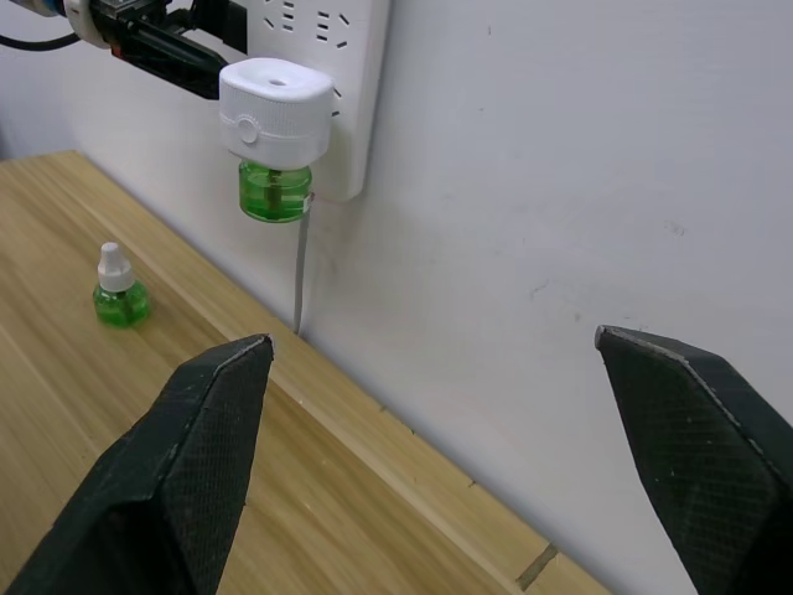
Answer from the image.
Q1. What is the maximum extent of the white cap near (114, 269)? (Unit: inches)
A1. 1.8

